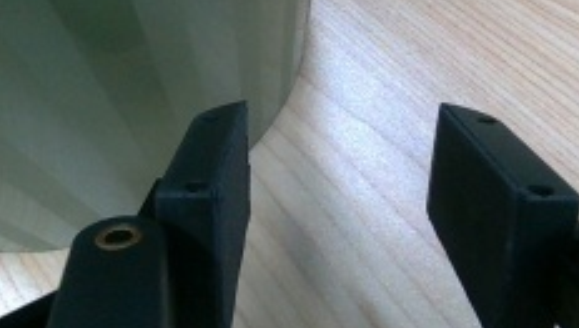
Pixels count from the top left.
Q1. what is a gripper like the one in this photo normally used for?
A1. it's used for grabbing, holding and moving things.

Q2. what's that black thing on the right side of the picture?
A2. it looks like one of the gripper's fingers.

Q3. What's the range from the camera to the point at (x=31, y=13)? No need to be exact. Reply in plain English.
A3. 80 mm from the camera.

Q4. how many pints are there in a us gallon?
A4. 8 pints

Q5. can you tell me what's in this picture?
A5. two black gripper fingers are held open over a light wood-grain surface, with a pale greenish striped object with a curved edge at the upper left.

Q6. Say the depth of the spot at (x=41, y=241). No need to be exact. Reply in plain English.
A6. It's roughly 144 mm from the lens.

